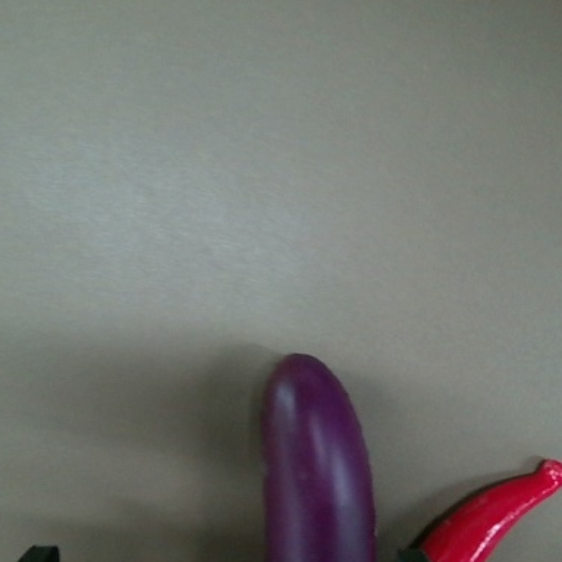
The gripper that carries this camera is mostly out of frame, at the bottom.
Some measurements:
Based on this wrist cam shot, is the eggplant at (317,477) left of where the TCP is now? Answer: No
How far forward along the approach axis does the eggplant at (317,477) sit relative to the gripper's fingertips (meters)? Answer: 0.032 meters
